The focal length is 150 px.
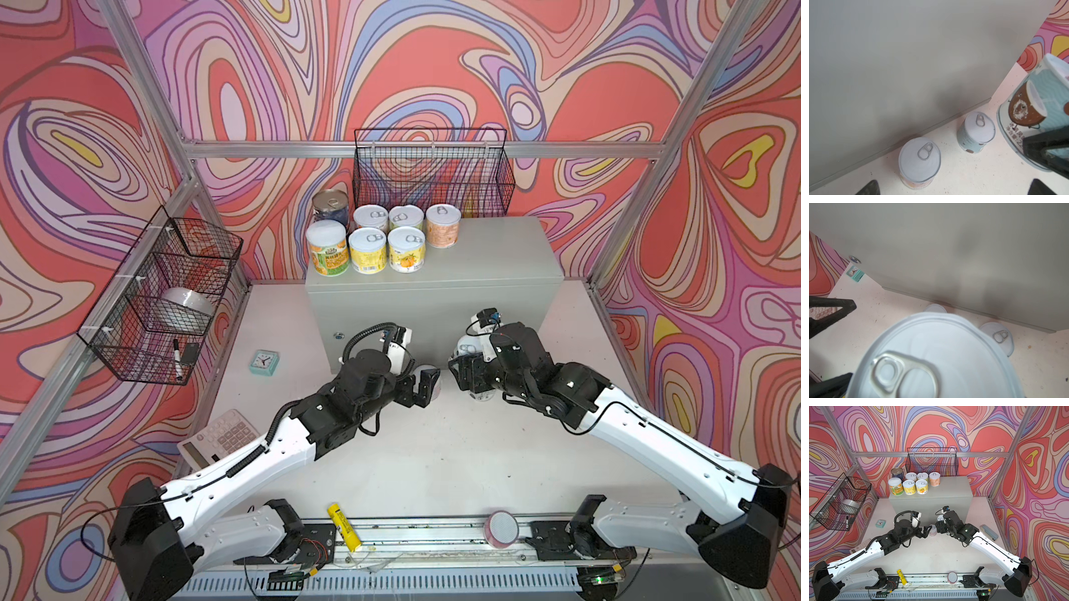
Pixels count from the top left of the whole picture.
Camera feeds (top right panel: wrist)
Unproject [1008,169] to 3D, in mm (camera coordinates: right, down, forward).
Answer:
(172, 164, 351)

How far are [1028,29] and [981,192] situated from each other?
0.317 m

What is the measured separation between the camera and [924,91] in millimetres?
234

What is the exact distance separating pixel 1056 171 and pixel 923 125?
0.255 meters

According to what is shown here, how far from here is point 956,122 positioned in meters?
0.401

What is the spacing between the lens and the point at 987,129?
1.093 ft

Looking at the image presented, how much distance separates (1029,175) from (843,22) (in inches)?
17.29

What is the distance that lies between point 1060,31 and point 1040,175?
0.482 metres

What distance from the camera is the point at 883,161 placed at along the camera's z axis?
31.4 cm

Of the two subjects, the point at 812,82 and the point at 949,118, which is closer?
the point at 812,82

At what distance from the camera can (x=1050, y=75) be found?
98mm

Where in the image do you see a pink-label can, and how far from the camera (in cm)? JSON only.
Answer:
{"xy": [919, 162], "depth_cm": 26.7}

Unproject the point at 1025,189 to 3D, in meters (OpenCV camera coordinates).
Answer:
(0.203, 0.202, 0.329)

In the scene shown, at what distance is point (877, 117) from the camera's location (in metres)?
0.222

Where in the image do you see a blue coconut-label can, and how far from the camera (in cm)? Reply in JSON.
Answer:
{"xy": [1059, 115], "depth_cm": 9.6}

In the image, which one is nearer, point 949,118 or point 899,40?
point 899,40

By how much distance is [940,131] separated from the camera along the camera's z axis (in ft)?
1.236

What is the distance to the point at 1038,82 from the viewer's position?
10.6 cm

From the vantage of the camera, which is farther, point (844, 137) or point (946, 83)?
point (946, 83)
